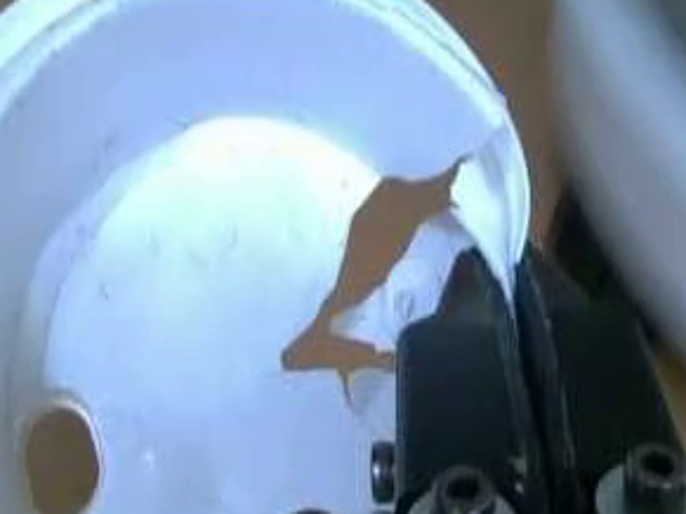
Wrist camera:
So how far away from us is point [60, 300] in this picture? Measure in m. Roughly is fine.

~0.18m

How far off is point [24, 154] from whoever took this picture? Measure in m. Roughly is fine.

~0.17m

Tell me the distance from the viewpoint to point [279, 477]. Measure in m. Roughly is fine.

~0.17m

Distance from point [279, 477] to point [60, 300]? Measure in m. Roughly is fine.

~0.06m

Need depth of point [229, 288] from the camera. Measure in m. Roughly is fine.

~0.18m

